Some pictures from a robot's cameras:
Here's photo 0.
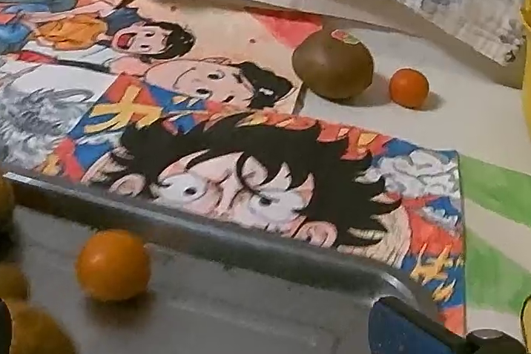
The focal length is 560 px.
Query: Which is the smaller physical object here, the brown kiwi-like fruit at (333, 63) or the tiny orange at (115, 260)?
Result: tiny orange
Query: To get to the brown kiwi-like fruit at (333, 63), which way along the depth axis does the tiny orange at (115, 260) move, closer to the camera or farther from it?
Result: farther
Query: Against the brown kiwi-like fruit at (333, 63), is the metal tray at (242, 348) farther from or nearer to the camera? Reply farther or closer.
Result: closer
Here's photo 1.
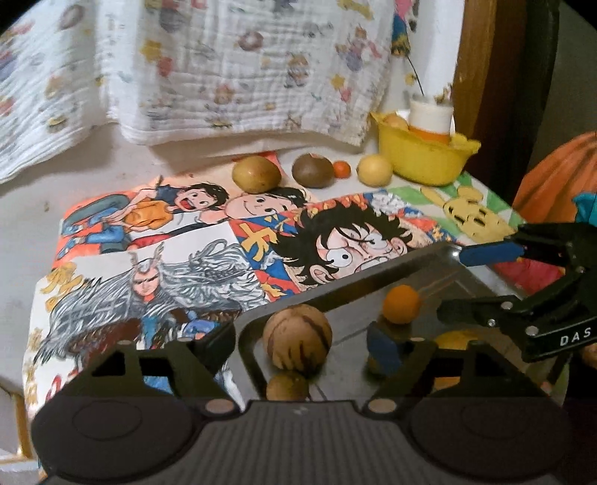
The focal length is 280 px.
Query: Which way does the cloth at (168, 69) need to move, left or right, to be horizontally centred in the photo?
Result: right
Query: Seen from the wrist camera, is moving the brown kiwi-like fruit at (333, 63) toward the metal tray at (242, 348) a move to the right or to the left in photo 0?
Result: left
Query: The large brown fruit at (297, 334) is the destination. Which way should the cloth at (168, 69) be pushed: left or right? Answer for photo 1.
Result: right
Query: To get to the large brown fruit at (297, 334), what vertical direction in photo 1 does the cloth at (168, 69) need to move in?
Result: down
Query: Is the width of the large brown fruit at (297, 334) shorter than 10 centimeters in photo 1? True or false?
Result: True
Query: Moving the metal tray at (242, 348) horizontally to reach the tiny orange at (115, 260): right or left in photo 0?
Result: left
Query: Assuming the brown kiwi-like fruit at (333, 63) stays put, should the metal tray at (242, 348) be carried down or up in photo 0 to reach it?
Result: up
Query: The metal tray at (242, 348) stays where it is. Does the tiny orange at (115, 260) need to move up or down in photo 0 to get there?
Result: down
